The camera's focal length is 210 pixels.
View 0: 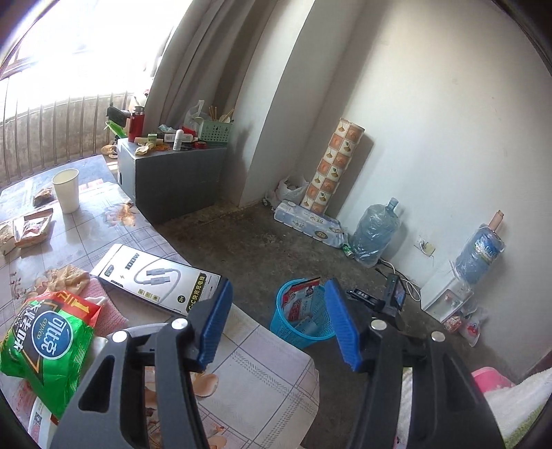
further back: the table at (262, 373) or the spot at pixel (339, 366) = the spot at pixel (339, 366)
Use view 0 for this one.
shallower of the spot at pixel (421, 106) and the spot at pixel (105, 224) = the spot at pixel (105, 224)
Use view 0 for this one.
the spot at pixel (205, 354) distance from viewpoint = 6.7 centimeters
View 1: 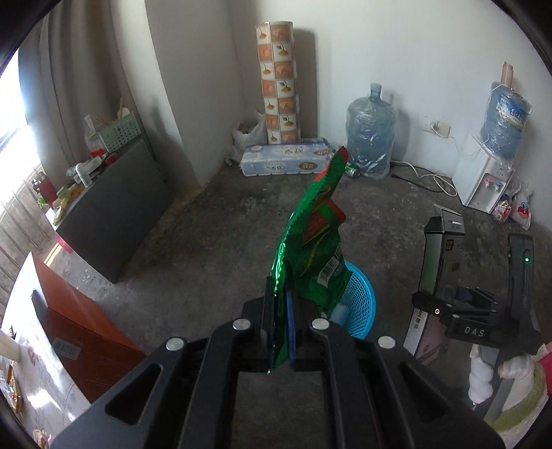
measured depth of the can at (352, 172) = 100.1 centimeters
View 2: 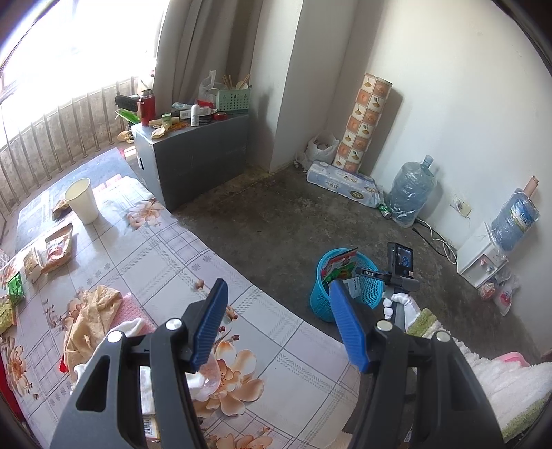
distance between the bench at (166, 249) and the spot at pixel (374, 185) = 138.0 centimeters
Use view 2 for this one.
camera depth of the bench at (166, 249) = 33.5 centimeters
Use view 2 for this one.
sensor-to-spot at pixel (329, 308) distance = 68.2 centimeters
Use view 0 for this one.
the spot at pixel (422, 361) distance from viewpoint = 5.7 centimeters
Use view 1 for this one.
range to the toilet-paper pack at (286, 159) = 102.1 centimeters
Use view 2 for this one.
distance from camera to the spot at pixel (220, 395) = 20.7 centimeters
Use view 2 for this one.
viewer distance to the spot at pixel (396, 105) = 105.9 centimeters
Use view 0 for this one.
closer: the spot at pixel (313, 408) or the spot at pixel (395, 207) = the spot at pixel (313, 408)
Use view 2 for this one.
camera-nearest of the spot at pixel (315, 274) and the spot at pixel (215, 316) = the spot at pixel (215, 316)
